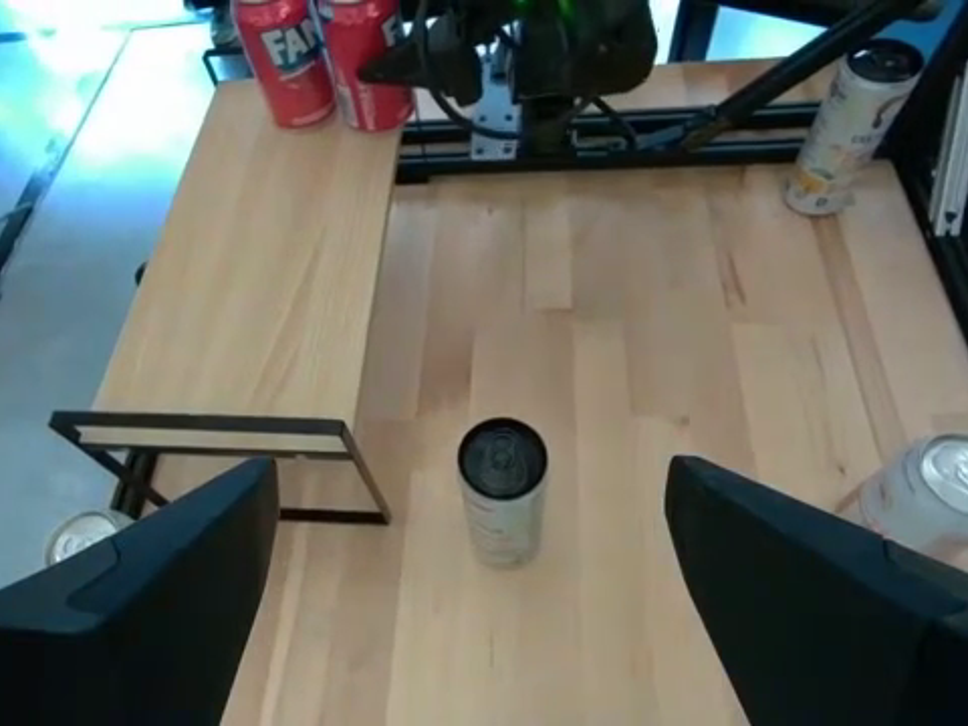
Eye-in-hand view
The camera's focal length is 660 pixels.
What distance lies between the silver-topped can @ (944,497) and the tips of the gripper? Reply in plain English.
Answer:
Around 0.412 meters to the silver-topped can @ (944,497).
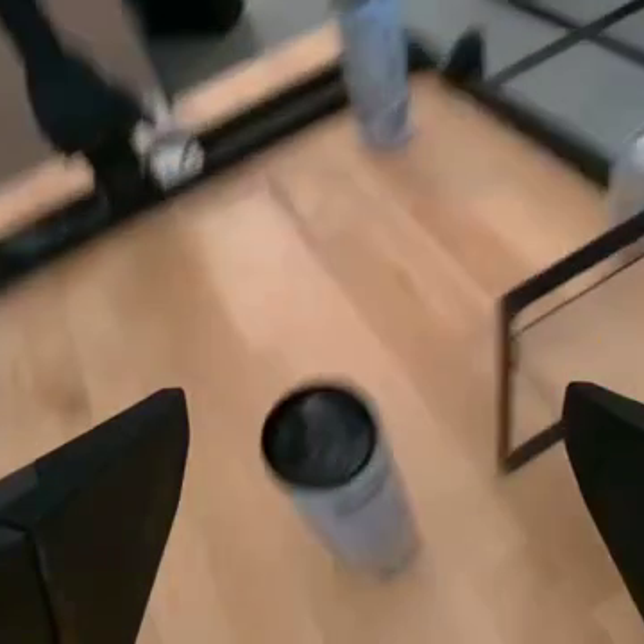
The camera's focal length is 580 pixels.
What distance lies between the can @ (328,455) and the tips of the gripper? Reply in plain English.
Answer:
Around 0.152 meters to the can @ (328,455).
